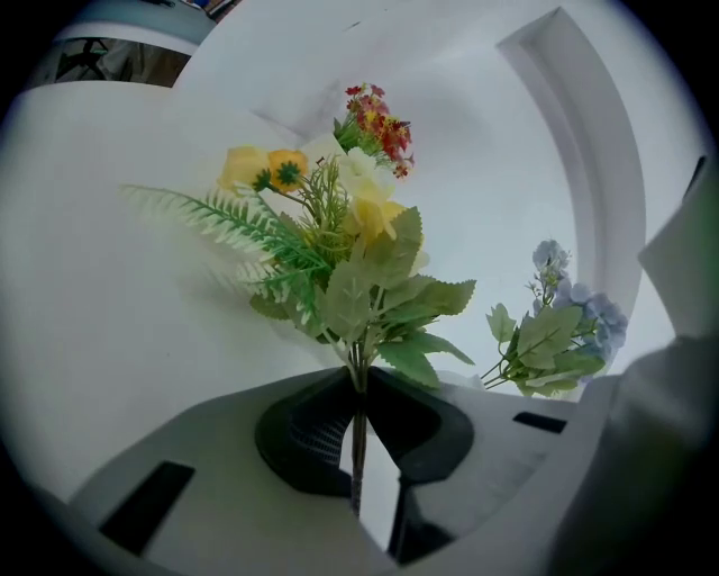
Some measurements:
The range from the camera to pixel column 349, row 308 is 9.8 cm.
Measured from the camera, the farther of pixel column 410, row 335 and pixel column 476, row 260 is pixel column 476, row 260.
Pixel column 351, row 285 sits 9.7 cm from the camera.
